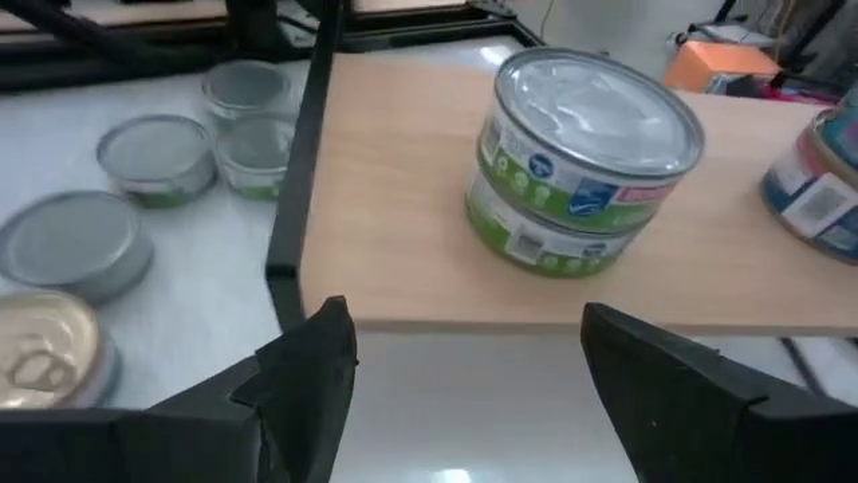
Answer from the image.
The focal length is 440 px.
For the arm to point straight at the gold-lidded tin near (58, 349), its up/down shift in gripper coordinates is 8.8 cm down.
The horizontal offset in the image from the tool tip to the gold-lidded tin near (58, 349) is 22.8 cm to the left.
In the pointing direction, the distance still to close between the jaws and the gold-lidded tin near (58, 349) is 11.3 cm.
